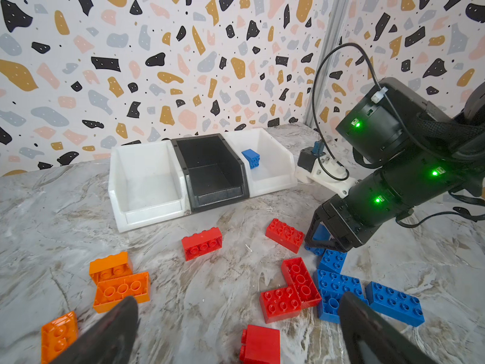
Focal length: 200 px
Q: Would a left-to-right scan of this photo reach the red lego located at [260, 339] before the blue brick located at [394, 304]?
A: yes
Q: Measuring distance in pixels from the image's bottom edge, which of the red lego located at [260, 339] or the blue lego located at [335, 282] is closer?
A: the red lego
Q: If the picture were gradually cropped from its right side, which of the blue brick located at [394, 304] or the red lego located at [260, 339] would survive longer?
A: the red lego
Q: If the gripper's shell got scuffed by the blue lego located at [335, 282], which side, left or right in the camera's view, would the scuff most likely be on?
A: right
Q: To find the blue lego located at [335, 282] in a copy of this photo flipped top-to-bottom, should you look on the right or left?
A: right
